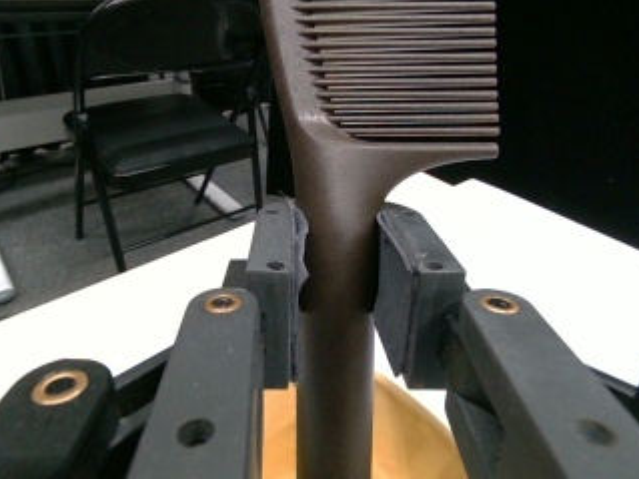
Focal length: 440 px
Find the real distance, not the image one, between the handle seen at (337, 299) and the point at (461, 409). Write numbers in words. four centimetres
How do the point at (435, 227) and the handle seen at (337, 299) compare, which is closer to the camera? the handle seen at (337, 299)
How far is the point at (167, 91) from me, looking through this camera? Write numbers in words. one hundred forty-eight centimetres
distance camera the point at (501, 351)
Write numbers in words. six centimetres
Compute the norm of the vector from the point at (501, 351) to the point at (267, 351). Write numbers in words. four centimetres
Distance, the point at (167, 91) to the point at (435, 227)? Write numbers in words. one hundred thirty-three centimetres
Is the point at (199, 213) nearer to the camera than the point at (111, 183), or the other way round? the point at (111, 183)
